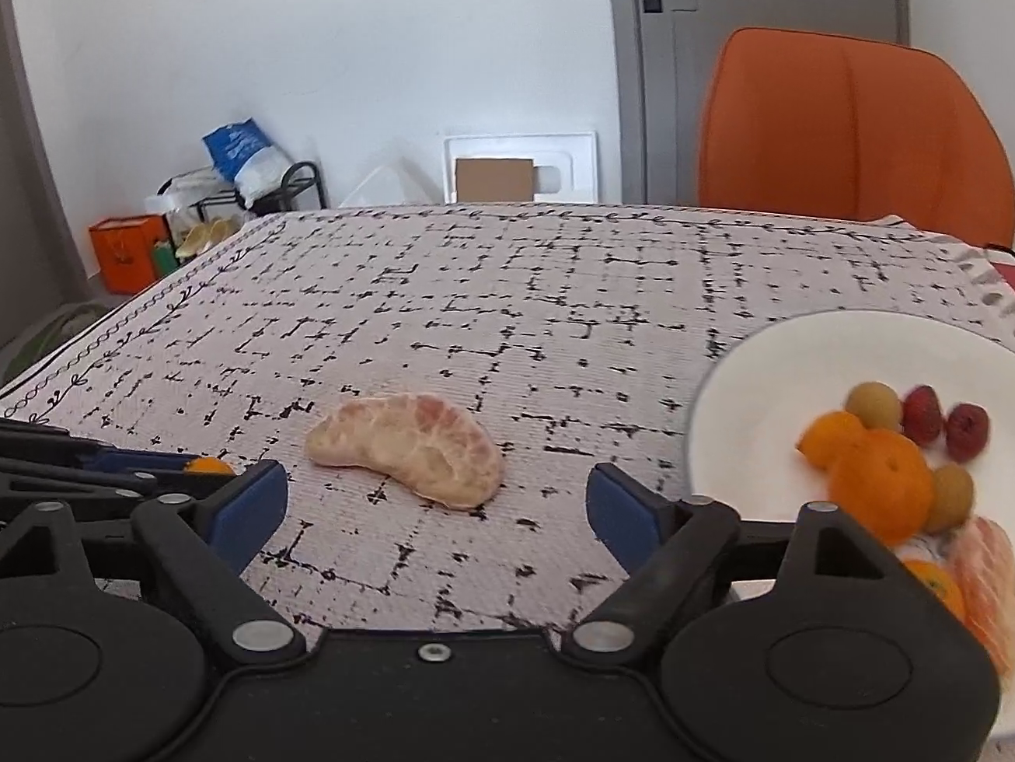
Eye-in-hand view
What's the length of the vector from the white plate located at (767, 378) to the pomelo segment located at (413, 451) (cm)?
14.8 centimeters.
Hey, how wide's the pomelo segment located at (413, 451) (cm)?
4.0 centimeters.
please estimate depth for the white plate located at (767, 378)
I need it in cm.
20.7 centimeters.
